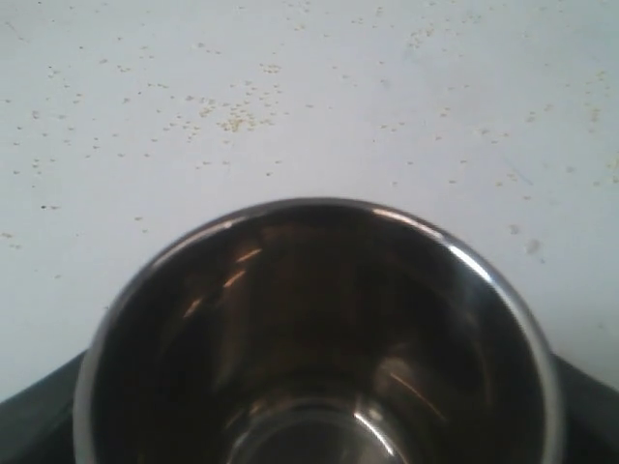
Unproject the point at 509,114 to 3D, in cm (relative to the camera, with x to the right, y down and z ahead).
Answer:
(8.9, -4.3, 21.1)

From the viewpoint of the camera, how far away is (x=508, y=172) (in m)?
0.19

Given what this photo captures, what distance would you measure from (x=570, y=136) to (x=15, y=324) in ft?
0.73

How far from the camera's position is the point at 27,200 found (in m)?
0.21

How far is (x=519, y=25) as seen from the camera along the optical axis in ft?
0.83

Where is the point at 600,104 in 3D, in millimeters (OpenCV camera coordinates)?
(127, -46, 209)

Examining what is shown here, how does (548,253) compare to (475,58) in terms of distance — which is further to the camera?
(475,58)

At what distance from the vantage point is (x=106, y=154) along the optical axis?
22.2cm

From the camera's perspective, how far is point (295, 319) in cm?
10.8

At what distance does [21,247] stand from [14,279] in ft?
0.05

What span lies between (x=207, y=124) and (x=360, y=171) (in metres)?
0.08

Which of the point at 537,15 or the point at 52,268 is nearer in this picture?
the point at 52,268

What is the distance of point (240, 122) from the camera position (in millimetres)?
226

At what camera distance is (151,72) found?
0.858 ft

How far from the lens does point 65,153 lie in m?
0.23

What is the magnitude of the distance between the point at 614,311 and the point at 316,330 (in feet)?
0.35

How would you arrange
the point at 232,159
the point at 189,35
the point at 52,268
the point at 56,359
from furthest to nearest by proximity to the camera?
the point at 189,35
the point at 232,159
the point at 52,268
the point at 56,359

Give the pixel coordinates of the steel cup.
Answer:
(319, 338)
